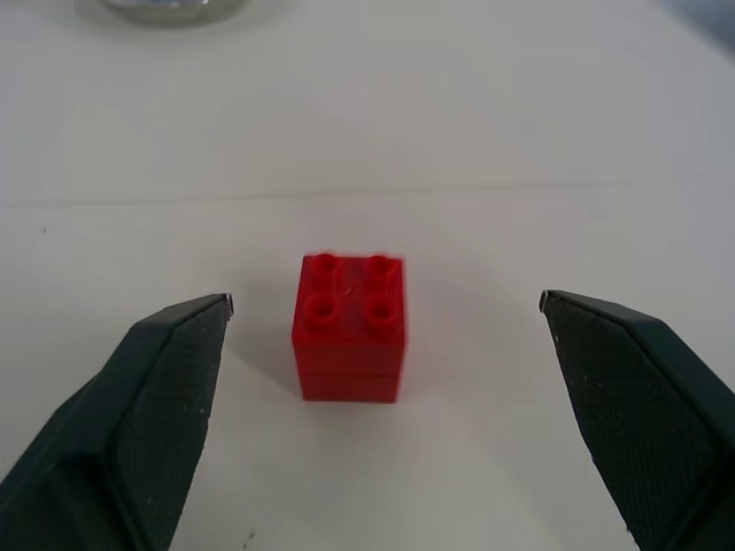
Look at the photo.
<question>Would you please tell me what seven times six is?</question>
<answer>Forty-two</answer>
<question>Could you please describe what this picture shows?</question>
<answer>A red studded toy block stands on a white surface between two dark gripper fingers, with a partly visible shiny object at the top edge.</answer>
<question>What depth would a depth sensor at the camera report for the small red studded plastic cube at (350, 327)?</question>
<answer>12.8 cm.</answer>
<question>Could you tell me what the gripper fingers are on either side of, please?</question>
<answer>They are on either side of the red toy block.</answer>
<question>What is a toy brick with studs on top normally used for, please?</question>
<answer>Building things by stacking and connecting</answer>
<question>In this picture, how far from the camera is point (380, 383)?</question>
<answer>14.2 cm.</answer>
